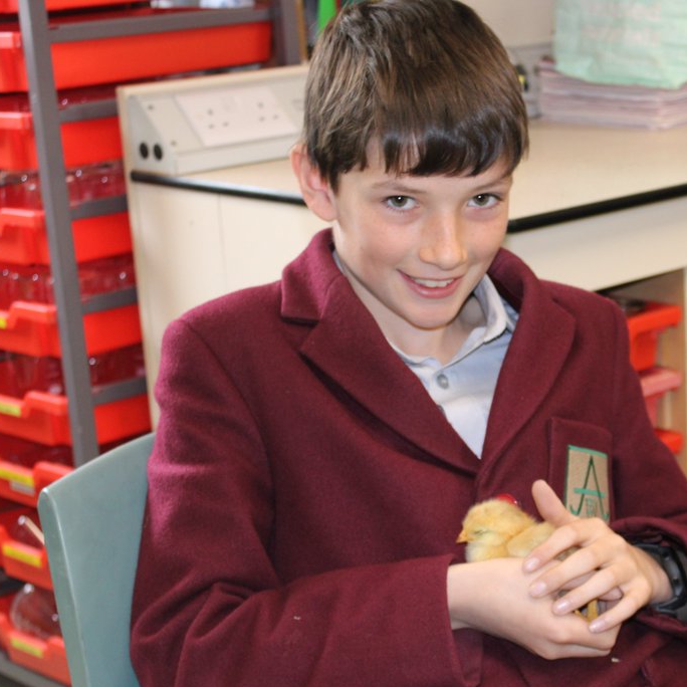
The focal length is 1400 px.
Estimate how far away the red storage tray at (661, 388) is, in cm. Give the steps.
Opposite edges: (657, 367), (657, 426)
Physical size ≈ 8.2 cm
Apparent size = 426 − 367 = 59 px
Distance from the camera = focal length × physical size ÷ apparent size = 1400 × 8.2 ÷ 59 = 194.6 cm
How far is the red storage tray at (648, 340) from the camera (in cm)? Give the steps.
Opposite edges: (674, 304), (636, 372)
Physical size ≈ 10.7 cm
Apparent size = √((674 − 636)² + (372 − 304)²) = 78 px
Distance from the camera = focal length × physical size ÷ apparent size = 1400 × 10.7 ÷ 78 = 192.1 cm
